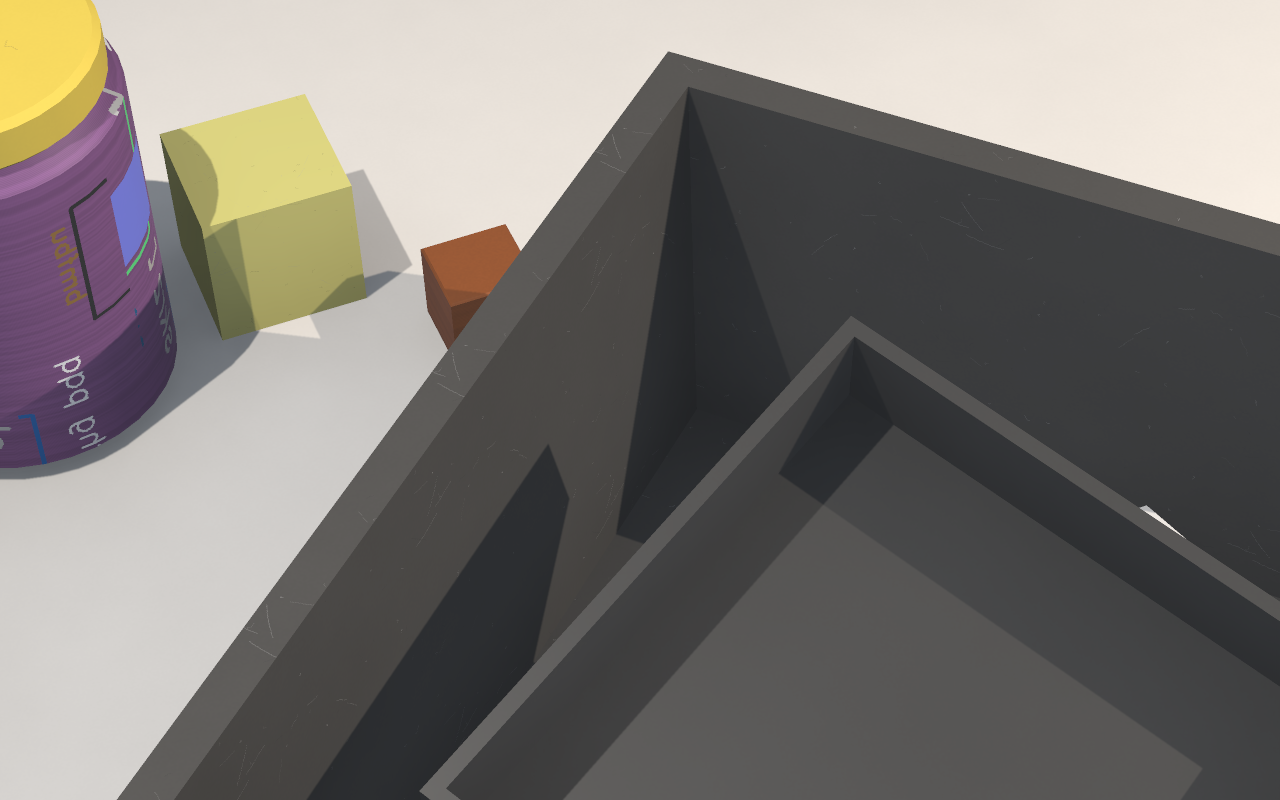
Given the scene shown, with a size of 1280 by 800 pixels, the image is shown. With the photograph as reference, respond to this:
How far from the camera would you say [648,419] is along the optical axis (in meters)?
0.808

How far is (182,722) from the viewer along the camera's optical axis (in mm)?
623

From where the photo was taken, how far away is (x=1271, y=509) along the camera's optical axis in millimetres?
767

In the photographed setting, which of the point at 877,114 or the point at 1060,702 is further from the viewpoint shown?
the point at 877,114

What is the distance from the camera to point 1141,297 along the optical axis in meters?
0.738

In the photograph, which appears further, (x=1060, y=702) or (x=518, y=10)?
(x=518, y=10)

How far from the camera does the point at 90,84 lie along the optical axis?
773 mm

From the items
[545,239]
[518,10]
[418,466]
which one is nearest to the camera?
[418,466]

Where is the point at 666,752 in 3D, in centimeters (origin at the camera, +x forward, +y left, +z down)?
(67.8, -0.6, 7.9)

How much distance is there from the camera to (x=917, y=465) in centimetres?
71.4

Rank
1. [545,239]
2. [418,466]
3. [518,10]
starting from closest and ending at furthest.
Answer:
[418,466], [545,239], [518,10]

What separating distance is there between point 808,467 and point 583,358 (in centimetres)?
6.9

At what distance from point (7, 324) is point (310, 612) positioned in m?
0.190

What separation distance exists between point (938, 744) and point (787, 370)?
16.4 centimetres

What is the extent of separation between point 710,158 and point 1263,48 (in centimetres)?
25.5

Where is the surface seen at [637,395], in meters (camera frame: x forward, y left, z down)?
(0.794, 0.001, -0.001)

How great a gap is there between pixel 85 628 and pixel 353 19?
0.260 meters

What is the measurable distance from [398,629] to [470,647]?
48 millimetres

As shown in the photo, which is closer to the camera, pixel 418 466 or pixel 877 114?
pixel 418 466

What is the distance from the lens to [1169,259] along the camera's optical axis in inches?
28.56

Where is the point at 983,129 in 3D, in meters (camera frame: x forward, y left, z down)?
(0.926, -0.106, -0.083)

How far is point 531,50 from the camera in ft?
3.150

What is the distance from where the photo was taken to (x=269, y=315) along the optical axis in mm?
873
